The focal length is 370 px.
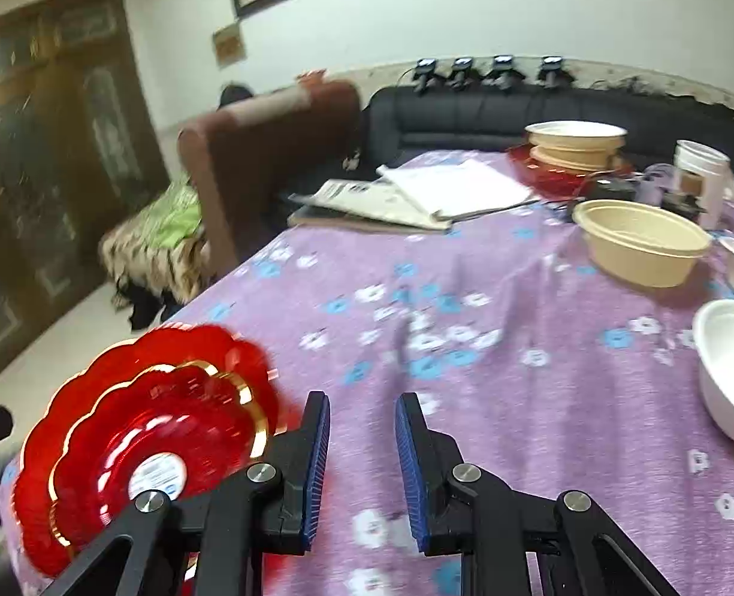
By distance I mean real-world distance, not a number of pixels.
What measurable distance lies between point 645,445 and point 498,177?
462 millimetres

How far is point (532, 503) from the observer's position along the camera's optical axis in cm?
6.6

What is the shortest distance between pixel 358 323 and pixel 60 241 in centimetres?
299.7

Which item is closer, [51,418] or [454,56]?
[51,418]

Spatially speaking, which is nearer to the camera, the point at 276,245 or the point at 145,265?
the point at 276,245

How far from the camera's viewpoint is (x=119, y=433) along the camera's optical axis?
0.695ft

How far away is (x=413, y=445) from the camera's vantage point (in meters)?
0.086

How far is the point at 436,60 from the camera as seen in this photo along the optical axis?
4.654 ft

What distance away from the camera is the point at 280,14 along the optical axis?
163.2cm

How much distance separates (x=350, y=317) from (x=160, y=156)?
331.7 cm

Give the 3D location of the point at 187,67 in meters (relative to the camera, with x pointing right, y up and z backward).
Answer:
(-1.332, 1.769, -2.158)

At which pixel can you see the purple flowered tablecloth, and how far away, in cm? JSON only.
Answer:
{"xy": [485, 314], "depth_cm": 28.2}

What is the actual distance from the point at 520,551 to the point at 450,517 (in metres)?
0.018

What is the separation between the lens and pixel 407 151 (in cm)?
150.1

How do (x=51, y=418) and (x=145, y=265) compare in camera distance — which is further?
(x=145, y=265)

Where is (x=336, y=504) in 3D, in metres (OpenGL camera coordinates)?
(-0.015, -0.106, -0.169)

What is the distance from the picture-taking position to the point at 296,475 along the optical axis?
0.075m

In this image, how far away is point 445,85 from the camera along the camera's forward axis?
1.407 metres
